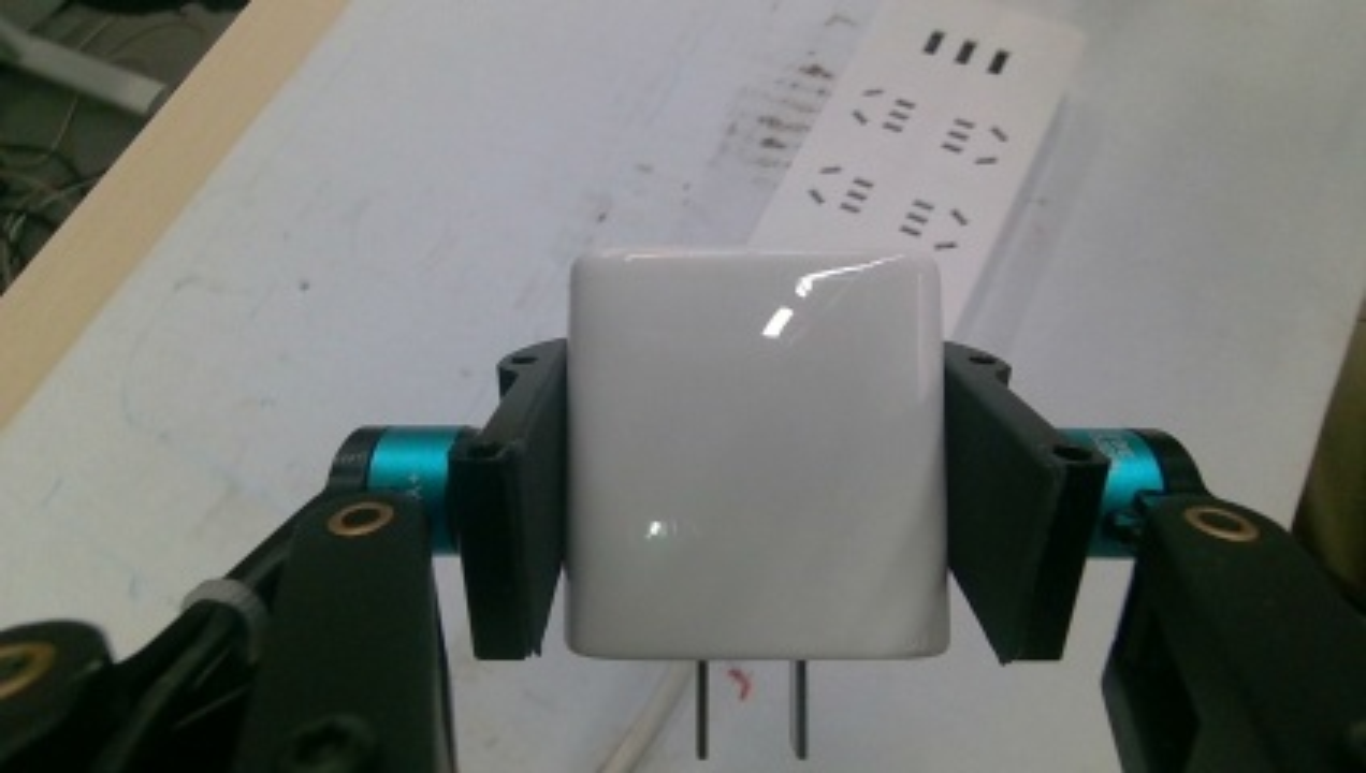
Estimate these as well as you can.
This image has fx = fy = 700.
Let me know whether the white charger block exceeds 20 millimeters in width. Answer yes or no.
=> Yes
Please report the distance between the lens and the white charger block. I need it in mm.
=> 93 millimeters
